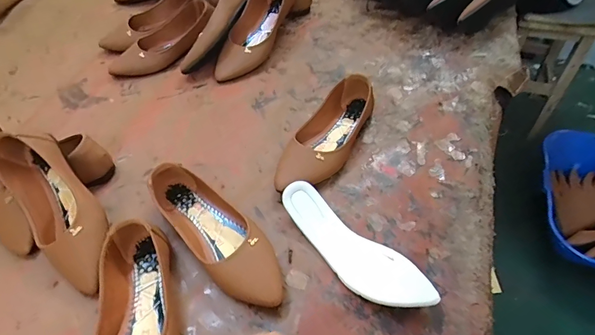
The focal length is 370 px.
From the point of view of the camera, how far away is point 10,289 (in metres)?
0.494

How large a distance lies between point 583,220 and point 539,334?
1.285 ft

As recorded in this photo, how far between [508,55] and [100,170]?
29.34 inches

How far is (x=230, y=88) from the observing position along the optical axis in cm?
72.2

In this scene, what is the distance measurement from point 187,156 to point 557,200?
1183 mm

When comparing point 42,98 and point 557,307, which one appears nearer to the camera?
point 42,98

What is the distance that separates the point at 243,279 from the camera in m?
0.458

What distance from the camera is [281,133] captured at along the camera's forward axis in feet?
2.126

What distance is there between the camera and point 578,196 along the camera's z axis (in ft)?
3.893

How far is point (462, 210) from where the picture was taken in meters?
0.524

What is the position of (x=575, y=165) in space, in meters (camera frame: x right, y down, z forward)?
(0.966, -0.008, 1.299)

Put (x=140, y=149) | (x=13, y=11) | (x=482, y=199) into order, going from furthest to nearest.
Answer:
(x=13, y=11) → (x=140, y=149) → (x=482, y=199)

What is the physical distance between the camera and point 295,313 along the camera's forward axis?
45.1 cm

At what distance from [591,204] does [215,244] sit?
4.096 feet

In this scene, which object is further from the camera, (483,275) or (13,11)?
(13,11)

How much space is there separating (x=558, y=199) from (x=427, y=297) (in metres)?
1.048

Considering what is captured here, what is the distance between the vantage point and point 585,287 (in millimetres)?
1078

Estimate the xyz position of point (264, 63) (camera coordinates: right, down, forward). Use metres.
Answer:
(-0.067, -0.214, 0.768)

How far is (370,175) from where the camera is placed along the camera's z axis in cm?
58.3

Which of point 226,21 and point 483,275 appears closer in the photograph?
point 483,275

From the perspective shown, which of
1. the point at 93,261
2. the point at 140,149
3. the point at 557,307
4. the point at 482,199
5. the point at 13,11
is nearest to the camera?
the point at 93,261

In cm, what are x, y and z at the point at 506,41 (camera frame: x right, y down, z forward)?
(40.9, -24.7, 73.2)

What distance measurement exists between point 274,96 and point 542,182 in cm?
91.9
